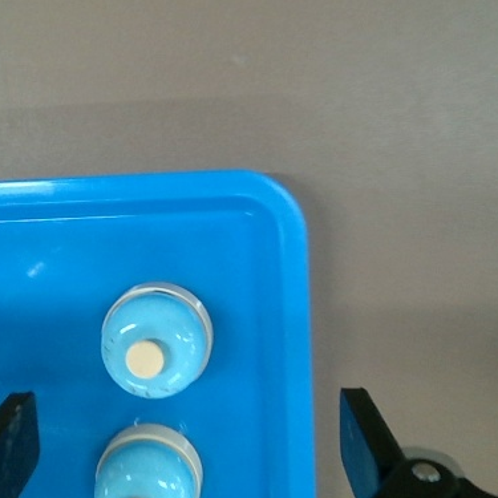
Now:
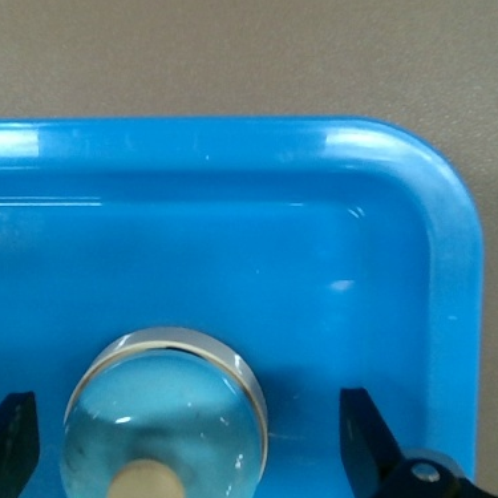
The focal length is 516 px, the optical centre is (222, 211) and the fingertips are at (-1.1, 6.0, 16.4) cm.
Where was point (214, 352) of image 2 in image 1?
[180, 293]
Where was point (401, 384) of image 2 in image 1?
[272, 311]
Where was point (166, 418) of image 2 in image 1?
[155, 322]
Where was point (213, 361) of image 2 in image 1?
[179, 297]
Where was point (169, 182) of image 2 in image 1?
[152, 204]
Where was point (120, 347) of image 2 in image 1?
[131, 292]
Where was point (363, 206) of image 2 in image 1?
[251, 213]
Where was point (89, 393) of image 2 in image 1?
[116, 312]
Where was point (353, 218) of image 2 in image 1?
[248, 220]
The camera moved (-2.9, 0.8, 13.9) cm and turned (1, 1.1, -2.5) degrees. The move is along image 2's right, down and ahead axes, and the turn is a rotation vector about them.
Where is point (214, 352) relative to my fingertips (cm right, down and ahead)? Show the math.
Same point in image 1: (180, 293)
Lens distortion: small
Corrected for the turn = (180, 293) rotated by (-1, -1.1, 2.5) degrees = (166, 300)
Parallax in y = 300 − 352 = -52 px
Pixels from centre = 300 − 211 = 89 px
Depth = (focal length × move down − pixels from centre × move ahead) / parallax = (516 × 0.8 − 89 × 13.9) / (-52) = (412.8 − 1237.1) / (-52) = -824.3 / (-52) = 15.9 cm
Right of the camera = (x − centre x) × depth / focal length = (214 − 222) × 15.9 / 516 = -0.2 cm
Down from the camera = (y − centre y) × depth / focal length = (352 − 211) × 15.9 / 516 = 4.3 cm
Offset = (right, down, depth) − fingertips = (-0.2, 4.3, 15.9) − (-1.1, 6.0, 16.4) = (0.9, -1.7, -0.5) cm
Between the fingers? maybe
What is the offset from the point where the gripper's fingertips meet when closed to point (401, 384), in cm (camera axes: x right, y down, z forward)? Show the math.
Same point in image 1: (272, 311)
Lens distortion: small
Corrected for the turn = (272, 311) rotated by (-1, -1.1, 2.5) degrees = (258, 322)
Parallax in x = 258 − 401 = -143 px
Pixels from centre = 258 − 222 = 36 px
Depth = (focal length × move right − pixels from centre × move ahead) / parallax = (516 × (-2.9) − 36 × 13.9) / (-143) = (-1496.4 − 500.4) / (-143) = -1996.8 / (-143) = 14.0 cm
Right of the camera = (x − centre x) × depth / focal length = (401 − 222) × 14.0 / 516 = 4.9 cm
Down from the camera = (y − centre y) × depth / focal length = (384 − 211) × 14.0 / 516 = 4.7 cm
Offset = (right, down, depth) − fingertips = (4.9, 4.7, 14.0) − (-1.1, 6.0, 16.4) = (6.0, -1.3, -2.4) cm
Between the fingers? no
